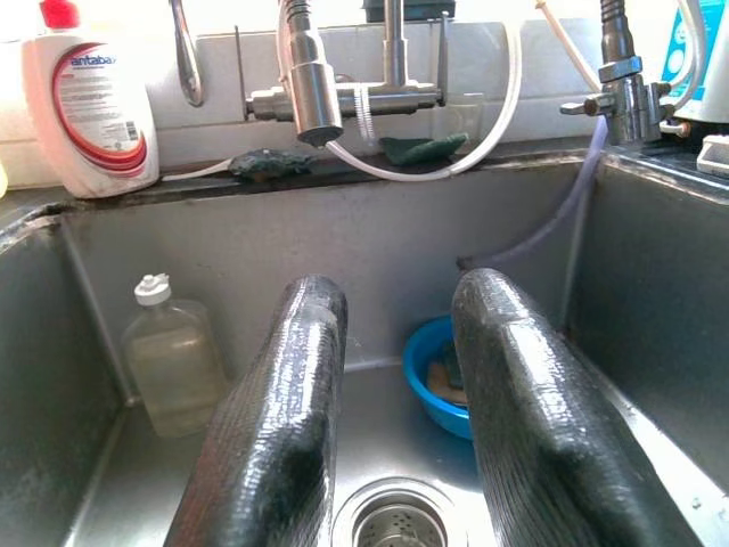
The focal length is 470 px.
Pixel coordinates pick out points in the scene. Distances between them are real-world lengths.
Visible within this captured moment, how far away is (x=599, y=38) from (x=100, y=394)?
59.0 centimetres

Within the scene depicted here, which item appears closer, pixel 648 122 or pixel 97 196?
pixel 648 122

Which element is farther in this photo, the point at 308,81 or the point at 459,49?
the point at 459,49

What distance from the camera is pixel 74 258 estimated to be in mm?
401

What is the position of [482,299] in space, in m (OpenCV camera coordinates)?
(0.022, 0.005, 0.086)

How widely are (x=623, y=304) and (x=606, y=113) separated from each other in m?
0.210

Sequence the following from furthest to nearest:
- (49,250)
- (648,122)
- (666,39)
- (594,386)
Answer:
(666,39) > (49,250) > (648,122) > (594,386)

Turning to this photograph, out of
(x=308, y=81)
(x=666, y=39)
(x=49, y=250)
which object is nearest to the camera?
(x=308, y=81)

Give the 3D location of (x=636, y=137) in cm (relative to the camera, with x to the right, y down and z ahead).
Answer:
(17.0, -8.6, 28.6)

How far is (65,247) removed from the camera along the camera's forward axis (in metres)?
0.393

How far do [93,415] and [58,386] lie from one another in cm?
5.7

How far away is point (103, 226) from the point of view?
0.398m

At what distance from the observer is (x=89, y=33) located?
362 millimetres

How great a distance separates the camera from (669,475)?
0.367 meters

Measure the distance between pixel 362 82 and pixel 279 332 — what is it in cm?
41.5

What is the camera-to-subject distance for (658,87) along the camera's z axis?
11.40 inches

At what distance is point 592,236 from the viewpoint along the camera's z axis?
0.457m

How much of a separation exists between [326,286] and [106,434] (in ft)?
1.406

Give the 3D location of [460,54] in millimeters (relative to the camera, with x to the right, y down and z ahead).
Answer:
(91, -212, 441)

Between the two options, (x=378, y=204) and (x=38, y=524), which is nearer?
(x=38, y=524)

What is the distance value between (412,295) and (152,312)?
0.820 feet

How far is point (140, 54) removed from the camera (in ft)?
1.349

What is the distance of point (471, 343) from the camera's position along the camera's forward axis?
0.288 feet
